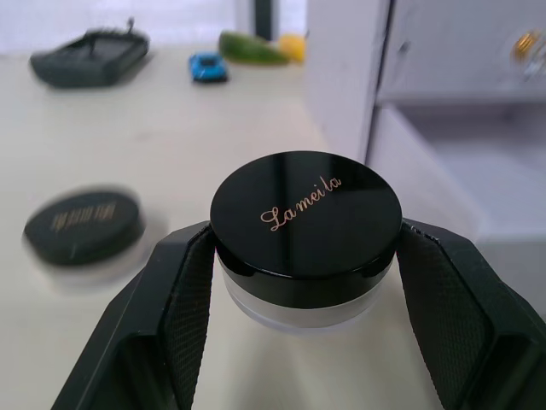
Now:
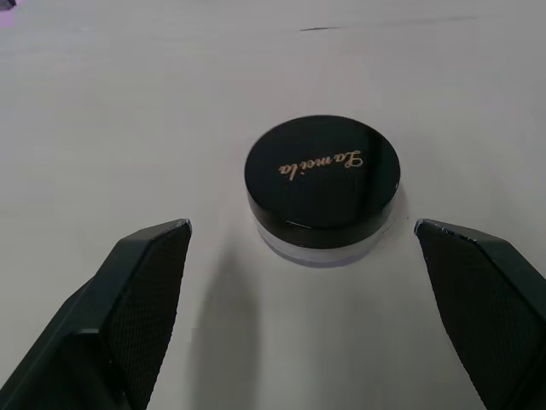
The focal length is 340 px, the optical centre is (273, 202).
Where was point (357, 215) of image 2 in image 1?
[97, 246]
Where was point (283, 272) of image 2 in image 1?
[53, 300]
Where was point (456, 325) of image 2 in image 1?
on the gripper
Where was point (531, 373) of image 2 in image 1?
on the gripper
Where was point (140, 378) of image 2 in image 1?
on the gripper
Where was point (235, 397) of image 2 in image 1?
out of view
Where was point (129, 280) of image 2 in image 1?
on the gripper
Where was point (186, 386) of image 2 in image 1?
out of view
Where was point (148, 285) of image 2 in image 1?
on the gripper
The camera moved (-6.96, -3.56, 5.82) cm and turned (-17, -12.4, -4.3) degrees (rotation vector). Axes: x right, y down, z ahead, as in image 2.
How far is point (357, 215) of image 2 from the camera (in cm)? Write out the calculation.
Match in image 1: (97, 246)
Lens distortion: small
With the camera's turn undone = (97, 246) rotated by (17, 12.4, 4.3) degrees = (182, 135)
Disparity in x = 182 - 357 = -175 px
Pixels from centre = 182 - 273 = -91 px
Depth = (focal length * move right - pixels from centre * move ahead) / disparity = (340 * (-6.96) - (-91) * 5.82) / (-175) = (-2366.4 - (-529.62)) / (-175) = -1836.78 / (-175) = 10.5 cm
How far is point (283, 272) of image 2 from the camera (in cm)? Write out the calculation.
Match in image 1: (53, 300)
Lens distortion: small
With the camera's turn undone = (53, 300) rotated by (17, 12.4, 4.3) degrees = (149, 180)
Disparity in x = 149 - 283 = -134 px
Pixels from centre = 149 - 273 = -124 px
Depth = (focal length * move right - pixels from centre * move ahead) / disparity = (340 * (-6.96) - (-124) * 5.82) / (-134) = (-2366.4 - (-721.68)) / (-134) = -1644.72 / (-134) = 12.3 cm
